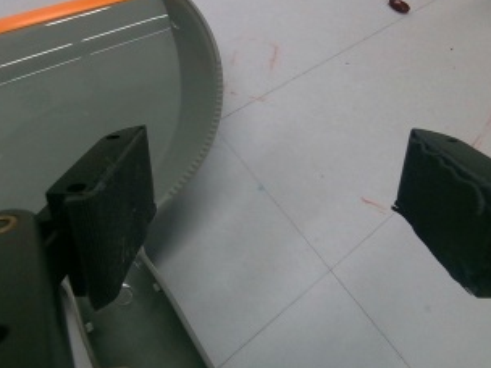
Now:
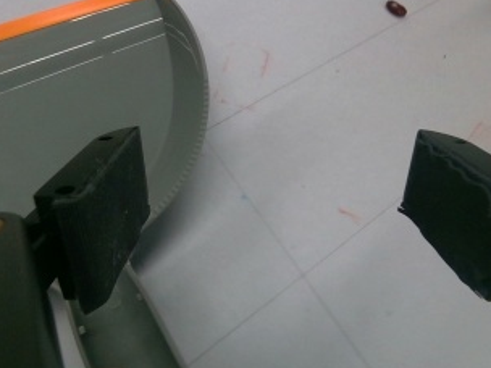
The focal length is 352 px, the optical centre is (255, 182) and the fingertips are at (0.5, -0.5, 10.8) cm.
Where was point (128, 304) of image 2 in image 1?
[143, 296]
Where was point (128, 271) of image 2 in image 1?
[145, 261]
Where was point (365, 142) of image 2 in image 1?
[382, 132]
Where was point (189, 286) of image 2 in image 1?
[208, 282]
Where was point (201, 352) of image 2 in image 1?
[226, 356]
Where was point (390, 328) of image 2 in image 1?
[430, 325]
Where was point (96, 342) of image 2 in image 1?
[105, 340]
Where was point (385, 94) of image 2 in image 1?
[397, 85]
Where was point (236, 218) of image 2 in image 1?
[254, 210]
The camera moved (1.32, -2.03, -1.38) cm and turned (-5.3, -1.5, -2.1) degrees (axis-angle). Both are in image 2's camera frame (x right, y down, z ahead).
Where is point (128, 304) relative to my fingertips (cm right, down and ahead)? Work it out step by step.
Match in image 1: (143, 296)
Lens distortion: small
With the camera's turn undone = (143, 296) rotated by (5.3, 1.5, 2.1) degrees = (152, 256)
Parallax in y = 256 - 304 = -48 px
Pixels from centre = 256 - 182 = 74 px
Depth = (focal length * move down - pixels from centre * move ahead) / parallax = (352 * (-2.03) - 74 * (-1.38)) / (-48) = (-714.56 - (-102.12)) / (-48) = -612.44 / (-48) = 12.8 cm
Right of the camera = (x - centre x) * depth / focal length = (128 - 255) * 12.8 / 352 = -4.6 cm
Down from the camera = (y - centre y) * depth / focal length = (304 - 182) * 12.8 / 352 = 4.4 cm
From the fingertips = (right, down, depth) - fingertips = (-4.6, 4.4, 12.8) - (0.5, -0.5, 10.8) = (-5.1, 4.9, 2.0) cm
Would closing now pinch that exact spot? no
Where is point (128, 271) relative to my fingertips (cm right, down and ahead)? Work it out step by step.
Match in image 1: (145, 261)
Lens distortion: small
With the camera's turn undone = (145, 261) rotated by (5.3, 1.5, 2.1) degrees = (155, 223)
Parallax in y = 223 - 271 = -48 px
Pixels from centre = 223 - 182 = 41 px
Depth = (focal length * move down - pixels from centre * move ahead) / parallax = (352 * (-2.03) - 41 * (-1.38)) / (-48) = (-714.56 - (-56.58)) / (-48) = -657.98 / (-48) = 13.7 cm
Right of the camera = (x - centre x) * depth / focal length = (128 - 255) * 13.7 / 352 = -4.9 cm
Down from the camera = (y - centre y) * depth / focal length = (271 - 182) * 13.7 / 352 = 3.5 cm
From the fingertips = (right, down, depth) - fingertips = (-4.9, 3.5, 13.7) - (0.5, -0.5, 10.8) = (-5.4, 4.0, 2.9) cm
Would closing now pinch that exact spot? no
